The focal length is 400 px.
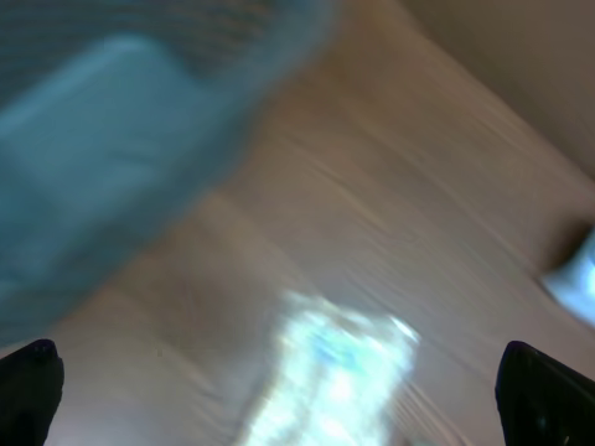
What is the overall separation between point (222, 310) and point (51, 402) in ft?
1.254

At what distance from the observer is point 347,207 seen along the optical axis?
51.5 centimetres

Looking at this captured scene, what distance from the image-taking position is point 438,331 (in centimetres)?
49.7

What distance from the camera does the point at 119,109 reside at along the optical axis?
46.4 centimetres

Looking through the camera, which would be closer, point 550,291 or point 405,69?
point 550,291

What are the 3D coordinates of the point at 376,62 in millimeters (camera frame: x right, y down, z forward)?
(109, -224, 573)

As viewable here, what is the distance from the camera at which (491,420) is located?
482 millimetres

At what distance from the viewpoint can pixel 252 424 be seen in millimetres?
440

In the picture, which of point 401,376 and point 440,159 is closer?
point 401,376

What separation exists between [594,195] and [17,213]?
0.726m

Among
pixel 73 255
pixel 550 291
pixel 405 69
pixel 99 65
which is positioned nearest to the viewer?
pixel 73 255

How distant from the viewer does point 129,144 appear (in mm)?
457

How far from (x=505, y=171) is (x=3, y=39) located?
60.5 cm

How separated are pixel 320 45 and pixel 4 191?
44.0 cm

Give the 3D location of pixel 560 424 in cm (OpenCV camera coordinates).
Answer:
(4.8, 3.7, 7.7)

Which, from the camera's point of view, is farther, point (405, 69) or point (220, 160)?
point (405, 69)

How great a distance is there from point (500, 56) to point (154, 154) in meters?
0.472

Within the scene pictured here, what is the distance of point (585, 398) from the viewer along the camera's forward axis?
0.236 feet

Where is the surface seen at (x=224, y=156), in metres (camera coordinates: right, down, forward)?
(-0.093, -0.084, 0.505)

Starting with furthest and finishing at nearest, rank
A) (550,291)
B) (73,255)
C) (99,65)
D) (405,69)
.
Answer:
(405,69)
(550,291)
(99,65)
(73,255)

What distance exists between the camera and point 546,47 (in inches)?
20.06

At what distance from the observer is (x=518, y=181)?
22.13 inches

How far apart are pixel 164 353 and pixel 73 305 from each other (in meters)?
0.114
